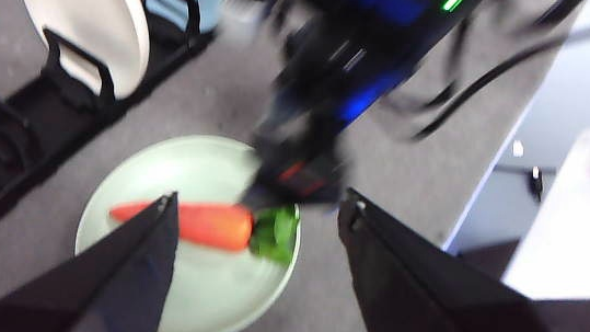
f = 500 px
Give me the side offset to the plate near (221, 172), measured from the fingertips. Tell me briefly.
=> It comes to 40 mm left.
How far should the end effector advance along its axis to be level with the plate near (221, 172)? Tell me briefly.
=> The plate near (221, 172): 338 mm.
